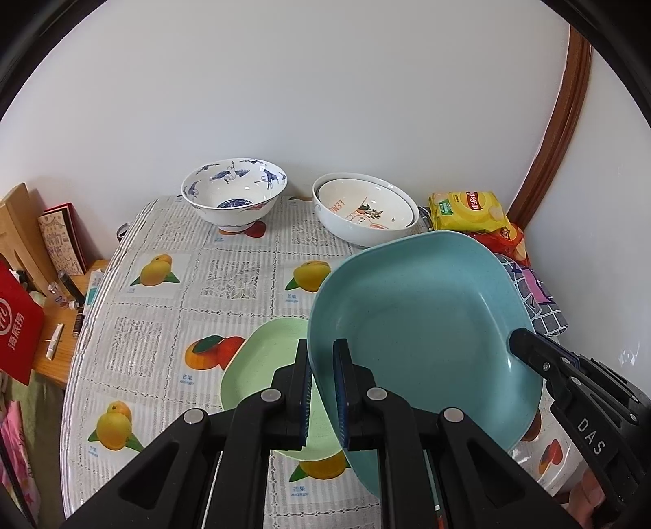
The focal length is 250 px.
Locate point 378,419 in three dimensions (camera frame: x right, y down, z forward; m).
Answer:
(0.018, 0.043, 0.070)

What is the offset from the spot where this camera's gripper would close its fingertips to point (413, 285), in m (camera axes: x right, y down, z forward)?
(0.058, -0.033, 0.018)

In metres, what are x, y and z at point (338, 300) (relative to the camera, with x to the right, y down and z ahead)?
(0.009, 0.009, 0.132)

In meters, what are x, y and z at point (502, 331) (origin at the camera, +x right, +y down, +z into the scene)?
(0.125, 0.034, 0.137)

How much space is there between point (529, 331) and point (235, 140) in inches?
20.47

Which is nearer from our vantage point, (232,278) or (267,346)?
(267,346)

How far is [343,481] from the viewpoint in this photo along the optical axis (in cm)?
19.7

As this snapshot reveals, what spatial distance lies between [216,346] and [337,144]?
1.383ft

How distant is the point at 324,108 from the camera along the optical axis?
0.386 m

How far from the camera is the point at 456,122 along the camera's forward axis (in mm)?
406

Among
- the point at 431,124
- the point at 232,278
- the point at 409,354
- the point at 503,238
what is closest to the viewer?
the point at 409,354

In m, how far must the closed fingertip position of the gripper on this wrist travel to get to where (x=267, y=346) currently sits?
0.157

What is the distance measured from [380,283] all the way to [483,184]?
24.19 inches

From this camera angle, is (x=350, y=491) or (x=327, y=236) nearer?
(x=350, y=491)

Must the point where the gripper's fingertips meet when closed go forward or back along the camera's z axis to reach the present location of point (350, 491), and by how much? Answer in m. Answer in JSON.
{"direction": "forward", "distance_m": 0.059}

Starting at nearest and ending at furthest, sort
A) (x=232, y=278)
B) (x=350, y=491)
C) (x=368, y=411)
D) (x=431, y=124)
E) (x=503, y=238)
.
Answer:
1. (x=368, y=411)
2. (x=350, y=491)
3. (x=232, y=278)
4. (x=431, y=124)
5. (x=503, y=238)

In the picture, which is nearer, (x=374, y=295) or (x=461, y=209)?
(x=374, y=295)

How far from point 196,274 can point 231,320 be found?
98 mm

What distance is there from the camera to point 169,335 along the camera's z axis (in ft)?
0.885

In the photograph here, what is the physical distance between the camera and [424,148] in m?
0.458

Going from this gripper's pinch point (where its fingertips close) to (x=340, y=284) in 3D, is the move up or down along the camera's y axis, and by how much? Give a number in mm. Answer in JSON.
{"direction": "up", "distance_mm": 34}

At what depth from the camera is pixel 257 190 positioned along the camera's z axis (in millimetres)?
446

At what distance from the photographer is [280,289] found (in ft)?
1.118

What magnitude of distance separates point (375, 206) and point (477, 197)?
23.6 cm

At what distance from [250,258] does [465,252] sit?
30.5cm

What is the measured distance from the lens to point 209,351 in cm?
27.0

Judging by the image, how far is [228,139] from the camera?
1.329 ft
